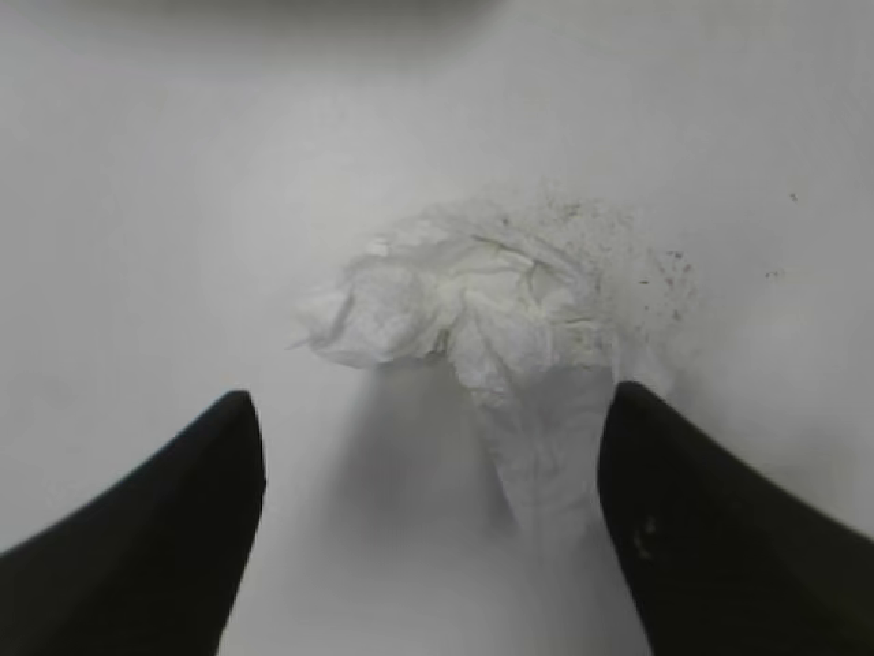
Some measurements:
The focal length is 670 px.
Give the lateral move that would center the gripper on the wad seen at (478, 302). 1.3 cm right.
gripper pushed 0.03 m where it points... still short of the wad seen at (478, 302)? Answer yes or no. Yes.
